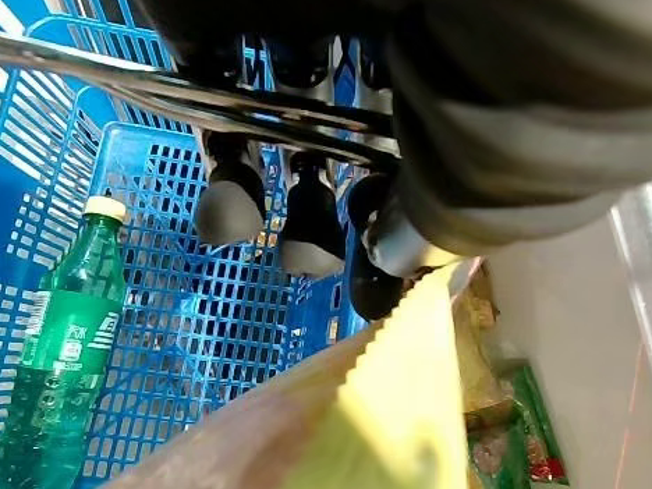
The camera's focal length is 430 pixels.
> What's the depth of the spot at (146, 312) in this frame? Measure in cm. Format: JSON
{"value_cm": 41.4}
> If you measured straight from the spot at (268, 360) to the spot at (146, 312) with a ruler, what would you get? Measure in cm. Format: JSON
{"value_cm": 12.7}
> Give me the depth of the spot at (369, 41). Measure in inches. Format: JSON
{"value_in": 3.4}
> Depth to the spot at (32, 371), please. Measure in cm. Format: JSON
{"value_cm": 30.4}
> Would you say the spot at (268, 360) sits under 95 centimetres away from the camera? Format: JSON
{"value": true}
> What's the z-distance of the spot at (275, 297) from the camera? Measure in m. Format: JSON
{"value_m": 0.450}
